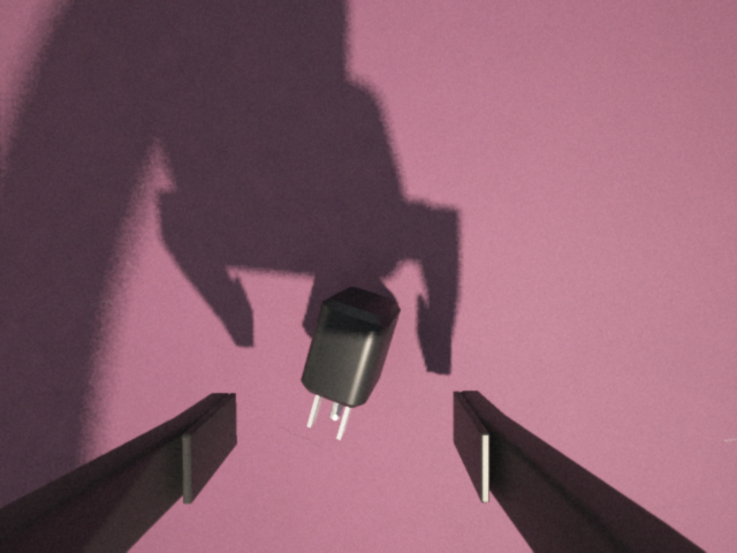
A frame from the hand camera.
[request] what depth is the plug at
A: 14.0 centimetres
B: 8.6 centimetres
C: 22.7 centimetres
[reply] A: 14.0 centimetres
[request] what depth is point (x=10, y=347) at
A: 10.8 centimetres
B: 5.2 centimetres
C: 22.6 centimetres
[reply] C: 22.6 centimetres
[request] what depth is point (x=221, y=363) at
A: 40.2 centimetres
B: 82.6 centimetres
C: 19.6 centimetres
[reply] C: 19.6 centimetres
